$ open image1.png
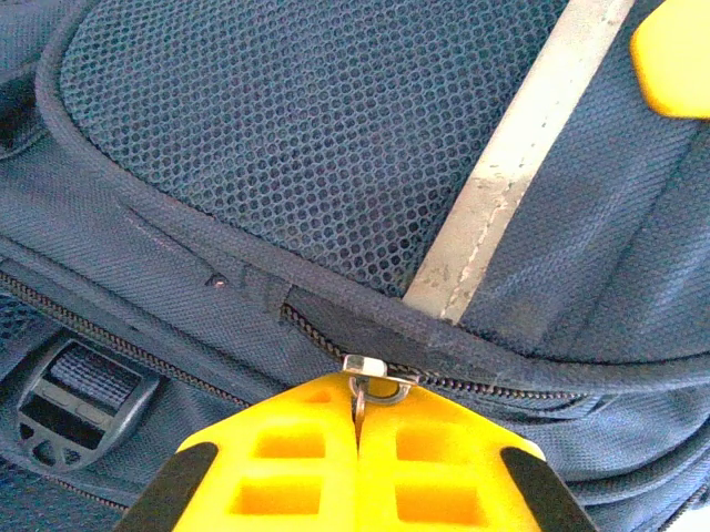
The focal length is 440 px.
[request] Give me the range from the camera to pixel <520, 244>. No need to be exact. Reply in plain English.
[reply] Looks like 7 cm.
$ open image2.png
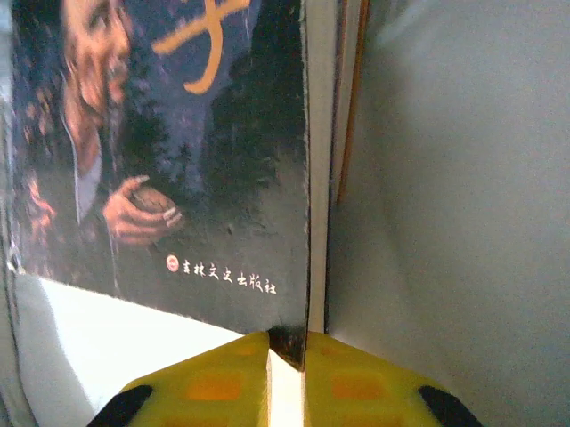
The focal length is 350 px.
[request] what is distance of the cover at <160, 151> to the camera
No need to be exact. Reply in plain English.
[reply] About 12 cm from the camera.
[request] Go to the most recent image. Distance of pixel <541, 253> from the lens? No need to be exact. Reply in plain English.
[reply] Close to 9 cm.
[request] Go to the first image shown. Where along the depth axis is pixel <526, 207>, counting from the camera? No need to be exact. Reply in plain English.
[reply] Pixel <526, 207> sits about 8 cm away.
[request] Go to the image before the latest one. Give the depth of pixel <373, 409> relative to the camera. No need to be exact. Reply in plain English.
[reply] 7 cm, roughly.
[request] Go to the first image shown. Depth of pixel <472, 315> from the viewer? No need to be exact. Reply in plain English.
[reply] Maybe 7 cm.
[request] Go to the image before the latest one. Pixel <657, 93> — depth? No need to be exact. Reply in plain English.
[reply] That's 7 cm.
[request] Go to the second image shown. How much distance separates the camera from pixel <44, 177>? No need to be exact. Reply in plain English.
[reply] It's about 16 cm away.
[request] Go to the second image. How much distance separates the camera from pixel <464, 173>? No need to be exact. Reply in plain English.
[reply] Its depth is about 10 cm.
